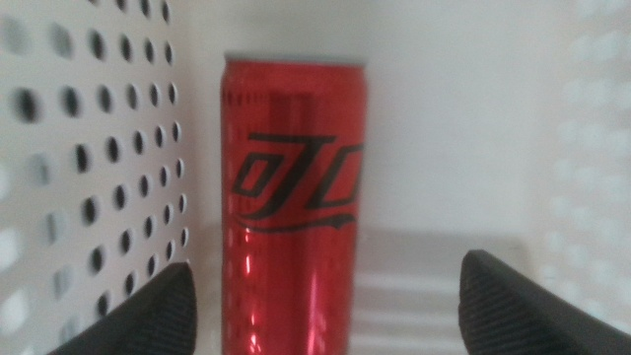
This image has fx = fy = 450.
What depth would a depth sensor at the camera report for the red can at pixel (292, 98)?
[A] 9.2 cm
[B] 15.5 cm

B

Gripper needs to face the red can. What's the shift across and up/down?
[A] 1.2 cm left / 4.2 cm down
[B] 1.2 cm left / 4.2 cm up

B

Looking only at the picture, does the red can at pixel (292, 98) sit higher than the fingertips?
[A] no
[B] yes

B

